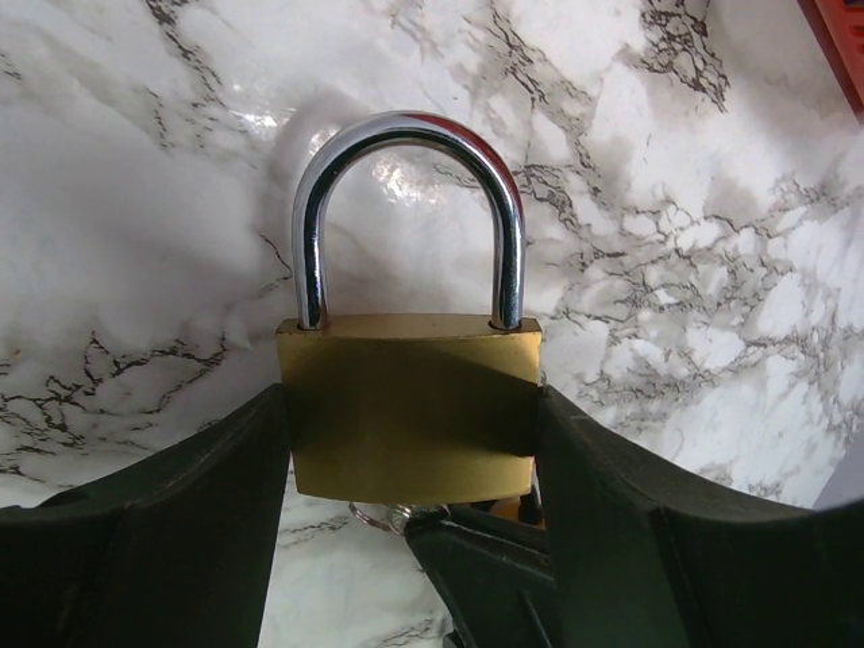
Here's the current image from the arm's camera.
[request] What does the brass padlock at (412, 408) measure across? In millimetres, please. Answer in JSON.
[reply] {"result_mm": 55}
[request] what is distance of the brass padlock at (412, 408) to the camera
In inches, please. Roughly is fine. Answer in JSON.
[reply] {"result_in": 5}
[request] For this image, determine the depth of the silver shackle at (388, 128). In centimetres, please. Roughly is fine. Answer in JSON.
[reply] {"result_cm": 11}
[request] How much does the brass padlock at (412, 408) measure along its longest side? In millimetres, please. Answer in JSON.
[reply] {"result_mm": 98}
